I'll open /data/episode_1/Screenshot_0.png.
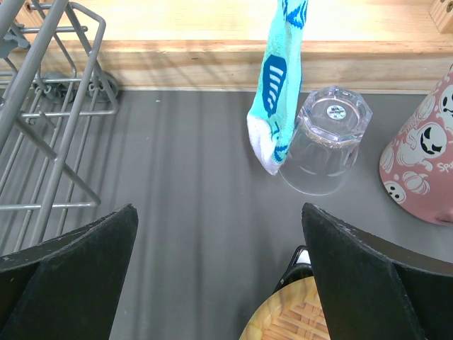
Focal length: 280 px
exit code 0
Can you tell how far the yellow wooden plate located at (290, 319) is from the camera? 149 millimeters
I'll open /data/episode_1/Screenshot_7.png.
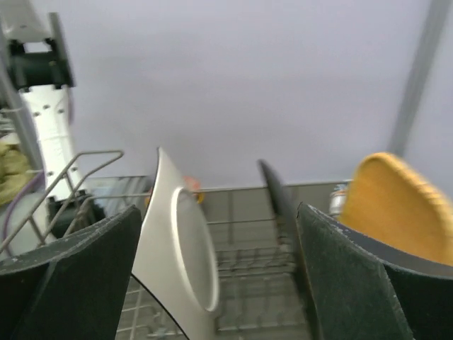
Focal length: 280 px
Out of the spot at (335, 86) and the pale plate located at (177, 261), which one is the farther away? the spot at (335, 86)
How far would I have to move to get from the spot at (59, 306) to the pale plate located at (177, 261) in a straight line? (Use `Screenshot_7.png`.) 205 millimeters
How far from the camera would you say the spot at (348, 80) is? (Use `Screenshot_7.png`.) 701 millimeters
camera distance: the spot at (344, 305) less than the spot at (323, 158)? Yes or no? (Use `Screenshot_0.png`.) yes
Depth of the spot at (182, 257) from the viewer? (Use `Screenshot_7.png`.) 277 millimeters
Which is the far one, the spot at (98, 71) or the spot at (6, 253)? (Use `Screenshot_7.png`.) the spot at (98, 71)
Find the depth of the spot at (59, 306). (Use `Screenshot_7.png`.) 74 millimeters
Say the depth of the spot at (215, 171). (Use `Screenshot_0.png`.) 250 millimeters
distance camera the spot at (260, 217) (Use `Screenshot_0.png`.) 227 millimeters
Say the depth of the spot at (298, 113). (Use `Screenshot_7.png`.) 741 millimeters
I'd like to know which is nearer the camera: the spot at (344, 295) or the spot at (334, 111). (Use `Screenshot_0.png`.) the spot at (344, 295)
